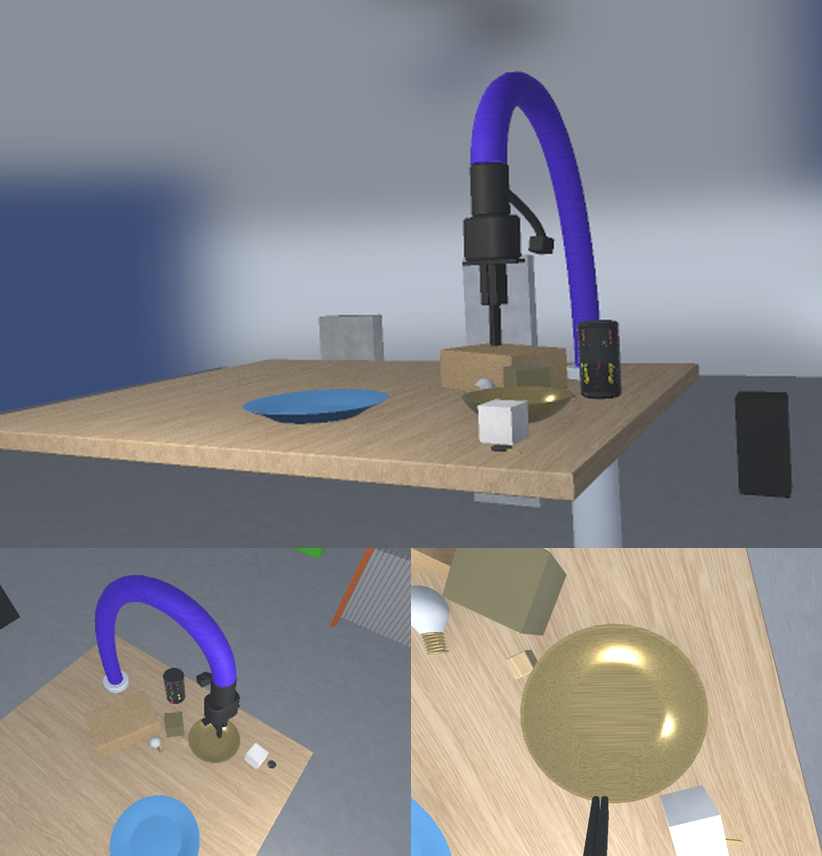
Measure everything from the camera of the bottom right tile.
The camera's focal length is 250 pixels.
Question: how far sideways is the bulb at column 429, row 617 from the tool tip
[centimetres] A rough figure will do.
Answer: 14 cm left

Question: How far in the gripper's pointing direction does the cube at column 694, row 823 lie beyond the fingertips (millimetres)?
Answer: 64 mm

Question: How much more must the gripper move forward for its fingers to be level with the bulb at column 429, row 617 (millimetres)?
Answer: 79 mm

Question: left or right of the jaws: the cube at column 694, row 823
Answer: right

